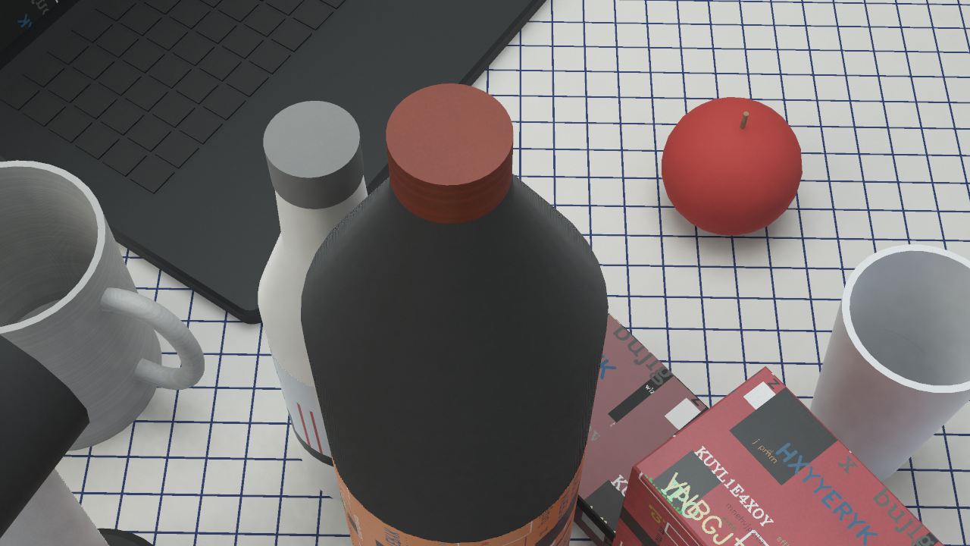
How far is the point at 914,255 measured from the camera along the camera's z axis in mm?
524

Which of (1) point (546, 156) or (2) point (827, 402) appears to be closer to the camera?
(2) point (827, 402)

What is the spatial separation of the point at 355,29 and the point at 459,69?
0.064 meters

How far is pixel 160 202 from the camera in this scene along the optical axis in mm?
656

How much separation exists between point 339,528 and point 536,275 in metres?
0.280

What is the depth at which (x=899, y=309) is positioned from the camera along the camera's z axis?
1.819ft

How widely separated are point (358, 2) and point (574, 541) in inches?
12.95

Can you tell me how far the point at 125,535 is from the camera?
1.778ft

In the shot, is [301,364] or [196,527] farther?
[196,527]

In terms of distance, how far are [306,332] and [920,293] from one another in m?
0.293

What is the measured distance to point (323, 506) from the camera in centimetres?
58.4

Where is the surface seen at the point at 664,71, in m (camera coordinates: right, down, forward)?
(0.099, -0.111, 0.718)

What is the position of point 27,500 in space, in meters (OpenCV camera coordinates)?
(-0.137, 0.068, 0.389)

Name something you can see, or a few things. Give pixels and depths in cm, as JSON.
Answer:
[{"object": "mug", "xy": [92, 312], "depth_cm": 52.9}, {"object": "cup", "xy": [908, 339], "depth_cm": 56.7}]

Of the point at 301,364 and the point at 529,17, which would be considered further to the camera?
the point at 529,17

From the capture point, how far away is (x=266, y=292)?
469mm

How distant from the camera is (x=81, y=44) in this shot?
0.709 meters

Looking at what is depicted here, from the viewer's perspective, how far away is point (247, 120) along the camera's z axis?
684 millimetres
